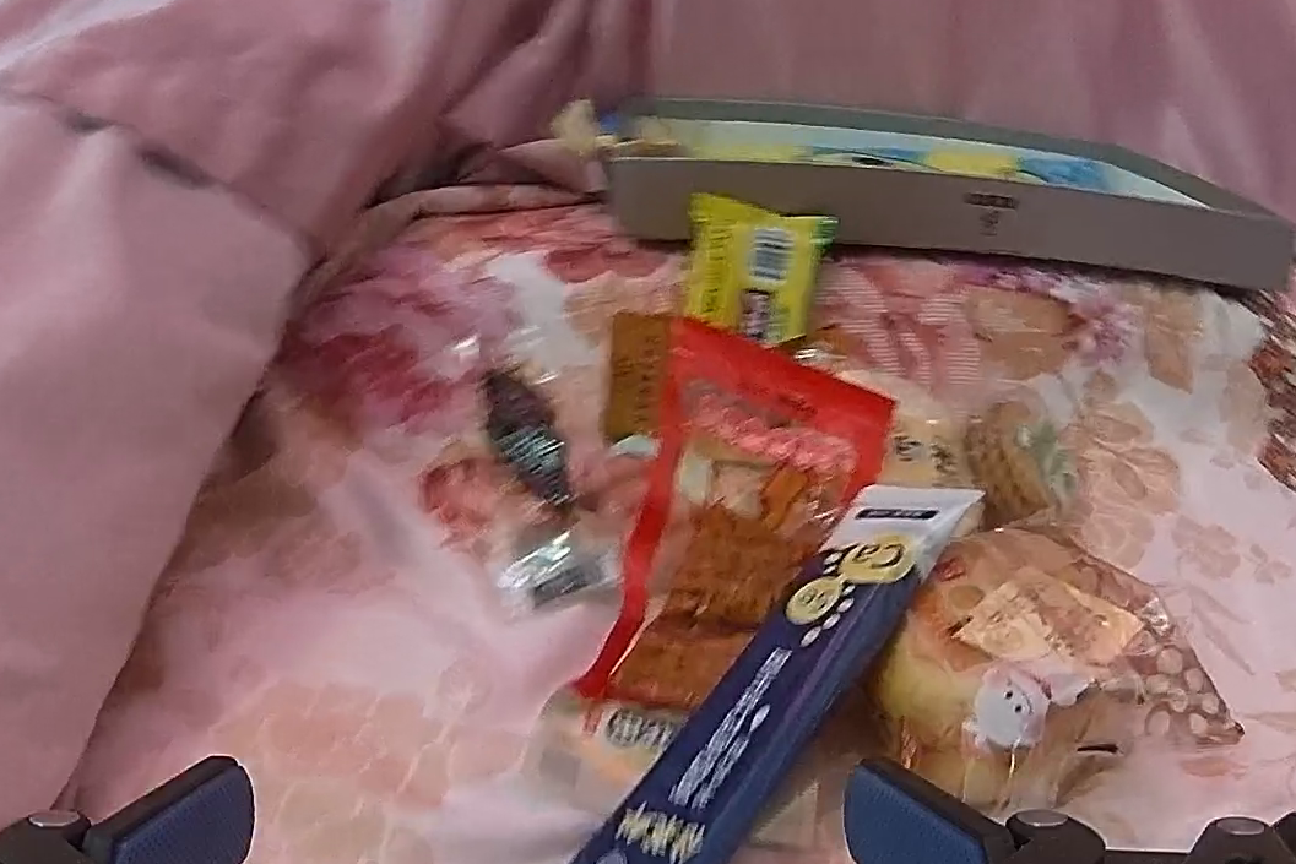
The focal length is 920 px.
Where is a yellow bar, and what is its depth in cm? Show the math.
Position in the image: (753, 269)
Opposite edges: (689, 259), (816, 284)
Apparent span = √((816 − 689)² + (284 − 259)²) = 129 px
True span ≈ 5.3 cm
Distance = focal length × true span ÷ apparent span = 920 × 5.3 ÷ 129 = 37.8 cm
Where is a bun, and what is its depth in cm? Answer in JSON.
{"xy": [1018, 667], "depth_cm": 20.5}
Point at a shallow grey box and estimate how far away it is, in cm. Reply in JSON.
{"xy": [955, 218], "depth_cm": 34.7}
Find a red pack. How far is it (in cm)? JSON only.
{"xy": [736, 510], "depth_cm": 27.5}
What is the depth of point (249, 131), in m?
0.32
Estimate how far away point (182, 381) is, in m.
0.28
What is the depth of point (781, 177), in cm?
35.0
